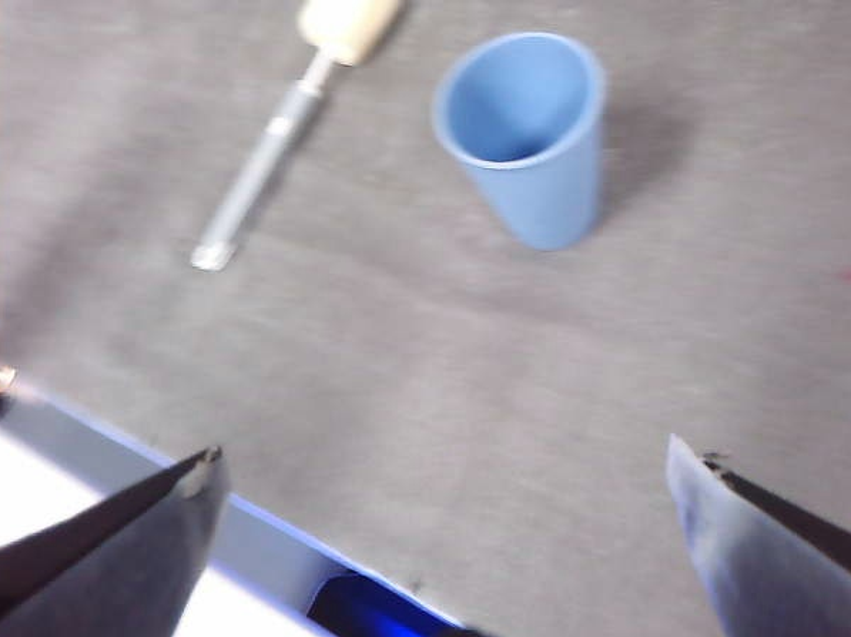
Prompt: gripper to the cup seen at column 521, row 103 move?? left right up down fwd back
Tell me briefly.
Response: 1.5 inches to the right, 2.6 inches up and 10.9 inches forward, relative to the hand.

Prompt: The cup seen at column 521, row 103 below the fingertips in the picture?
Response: No.

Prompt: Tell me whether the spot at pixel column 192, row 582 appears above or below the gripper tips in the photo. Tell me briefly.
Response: In the photo, the spot at pixel column 192, row 582 is below the gripper tips.

